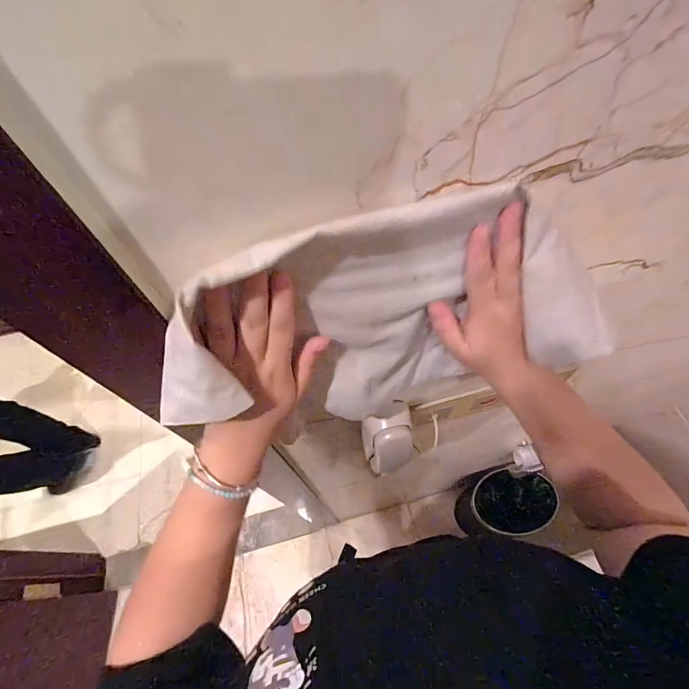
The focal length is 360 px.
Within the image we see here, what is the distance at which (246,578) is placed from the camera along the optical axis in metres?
1.30

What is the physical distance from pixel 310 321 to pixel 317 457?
1210 millimetres

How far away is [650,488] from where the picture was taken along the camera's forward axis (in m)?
0.30

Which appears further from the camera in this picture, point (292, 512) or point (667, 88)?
point (292, 512)

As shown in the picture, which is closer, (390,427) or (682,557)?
(682,557)

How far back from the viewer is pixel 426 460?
1.41m

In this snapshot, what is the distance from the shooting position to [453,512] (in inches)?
51.76

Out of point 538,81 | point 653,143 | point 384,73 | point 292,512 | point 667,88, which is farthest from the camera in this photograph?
point 292,512

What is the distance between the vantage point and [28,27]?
11.9 centimetres

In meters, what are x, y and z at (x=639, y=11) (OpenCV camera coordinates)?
(0.127, -0.142, 0.160)

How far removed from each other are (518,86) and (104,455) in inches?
78.45

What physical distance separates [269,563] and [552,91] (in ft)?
5.02

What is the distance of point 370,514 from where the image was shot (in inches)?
53.78

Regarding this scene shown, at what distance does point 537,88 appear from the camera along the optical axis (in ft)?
0.58

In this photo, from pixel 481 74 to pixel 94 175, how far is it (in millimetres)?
175

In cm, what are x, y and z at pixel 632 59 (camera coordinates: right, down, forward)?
(13.7, -13.4, 17.6)

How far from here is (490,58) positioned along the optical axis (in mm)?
160

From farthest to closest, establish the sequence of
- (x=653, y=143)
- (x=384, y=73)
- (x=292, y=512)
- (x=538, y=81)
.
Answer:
(x=292, y=512) > (x=653, y=143) > (x=538, y=81) > (x=384, y=73)

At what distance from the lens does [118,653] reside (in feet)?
0.84

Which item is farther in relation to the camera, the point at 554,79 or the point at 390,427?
the point at 390,427

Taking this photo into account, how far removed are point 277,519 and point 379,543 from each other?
41.1 centimetres

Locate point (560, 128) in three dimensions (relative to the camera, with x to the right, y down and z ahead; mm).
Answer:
(116, -115, 198)

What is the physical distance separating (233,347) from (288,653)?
18.9 centimetres
